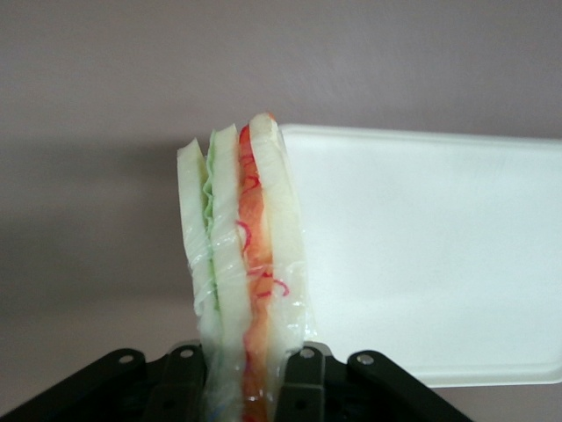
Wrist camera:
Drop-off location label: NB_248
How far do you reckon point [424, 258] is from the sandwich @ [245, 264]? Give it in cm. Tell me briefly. Straight line: 26.7 cm.
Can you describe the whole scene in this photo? A black gripper holds a sandwich wrapped in clear plastic, with layers of pale bread and green and orange-red fillings. To its right, a white tray rests on a plain greyish surface.
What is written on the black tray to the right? The tray is white, not black, and no writing is visible on it.
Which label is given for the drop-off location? The drop-off location label is NB_248.
